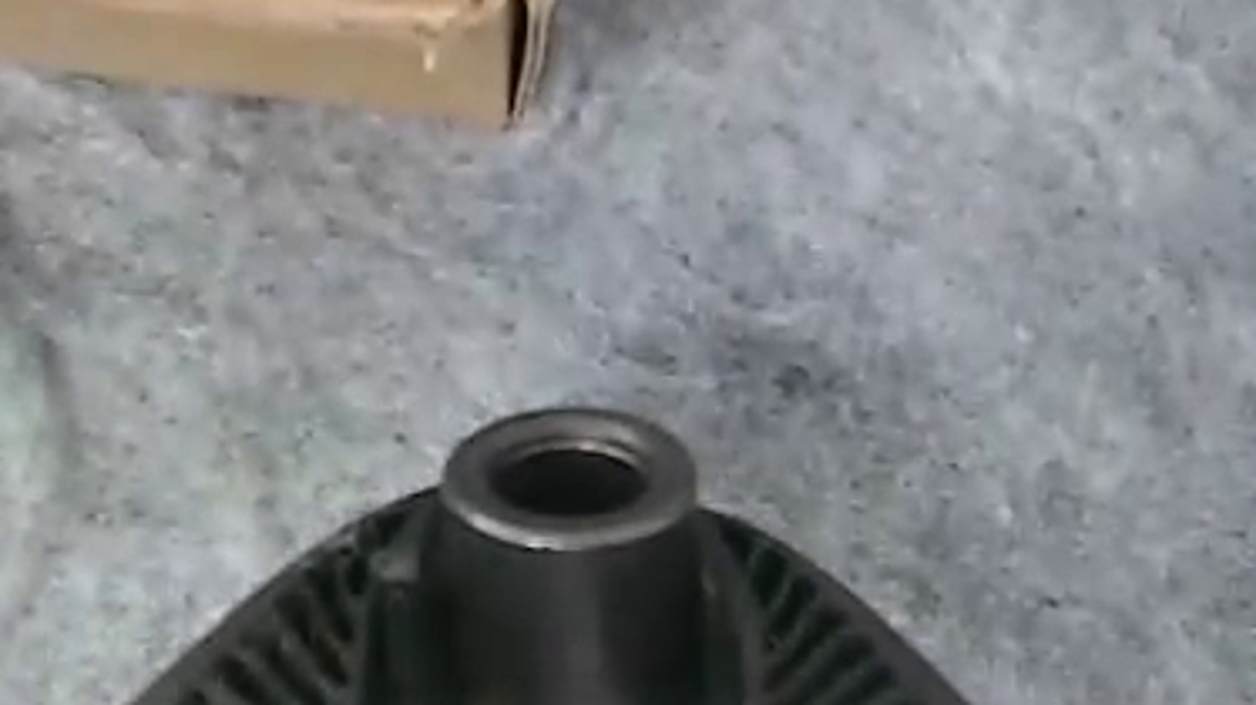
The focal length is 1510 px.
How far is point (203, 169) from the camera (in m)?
0.156
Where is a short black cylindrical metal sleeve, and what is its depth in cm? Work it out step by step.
Location: (562, 552)
Endpoints: (455, 659), (700, 659)
Span in the image = 700 − 455 = 245 px
Physical span ≈ 1.9 cm
Depth = focal length × physical span ÷ span in the image = 1510 × 1.9 ÷ 245 = 11.7 cm
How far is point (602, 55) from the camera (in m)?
0.162
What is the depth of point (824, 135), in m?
0.162
